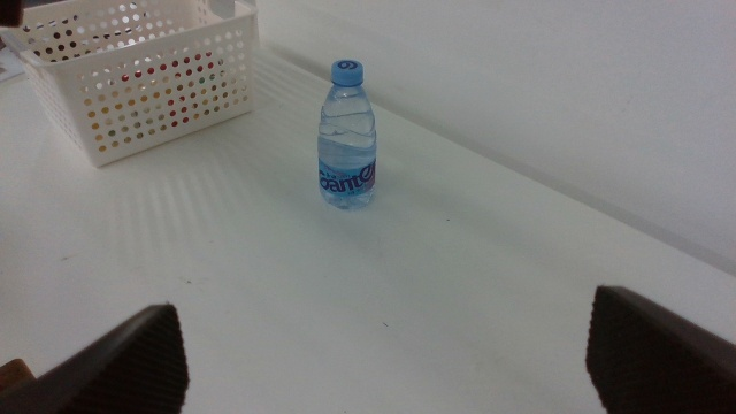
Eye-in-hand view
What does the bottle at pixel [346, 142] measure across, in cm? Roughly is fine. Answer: 6 cm
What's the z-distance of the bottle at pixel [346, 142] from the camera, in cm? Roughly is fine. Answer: 55 cm
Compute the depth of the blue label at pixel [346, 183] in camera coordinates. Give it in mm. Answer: 576 mm
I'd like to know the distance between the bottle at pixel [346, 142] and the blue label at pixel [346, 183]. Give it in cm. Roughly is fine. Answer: 5 cm
